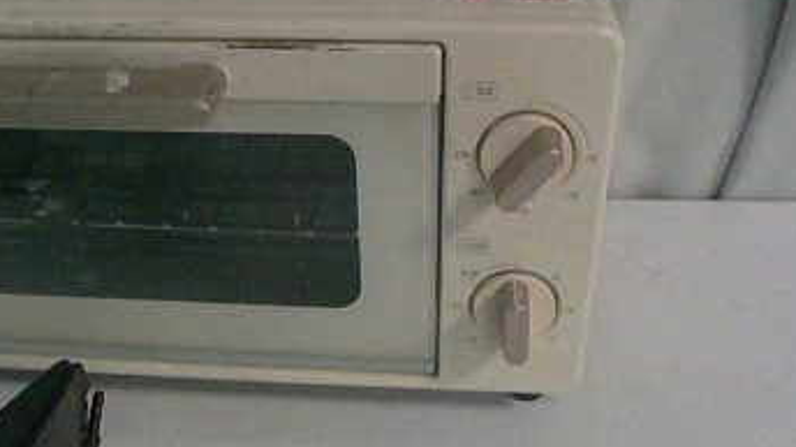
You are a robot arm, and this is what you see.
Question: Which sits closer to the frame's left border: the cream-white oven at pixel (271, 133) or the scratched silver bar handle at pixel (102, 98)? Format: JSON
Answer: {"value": "the scratched silver bar handle"}

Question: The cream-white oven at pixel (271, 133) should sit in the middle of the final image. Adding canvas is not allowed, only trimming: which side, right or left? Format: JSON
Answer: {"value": "right"}

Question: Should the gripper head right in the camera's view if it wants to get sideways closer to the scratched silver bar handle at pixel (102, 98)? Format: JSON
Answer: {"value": "no"}

